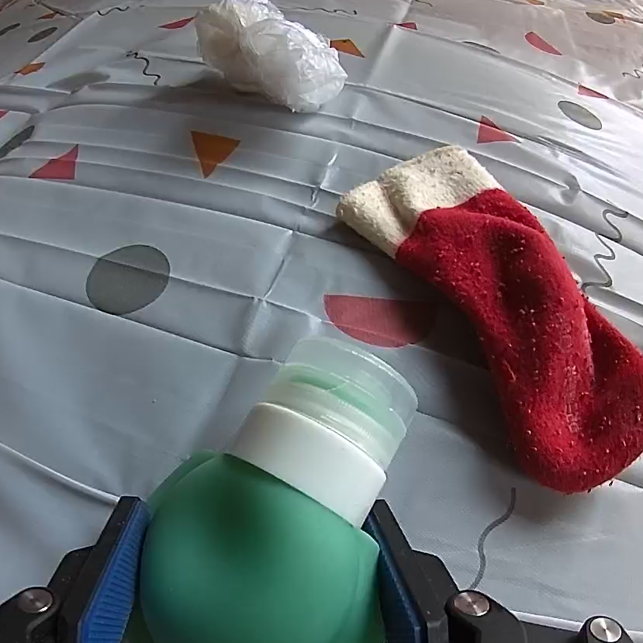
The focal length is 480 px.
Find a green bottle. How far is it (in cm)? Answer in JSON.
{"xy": [256, 625], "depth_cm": 8.4}
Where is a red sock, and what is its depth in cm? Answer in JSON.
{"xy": [579, 394], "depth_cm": 12.0}
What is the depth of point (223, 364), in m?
0.15
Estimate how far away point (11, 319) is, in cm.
15.9
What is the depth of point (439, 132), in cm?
19.3
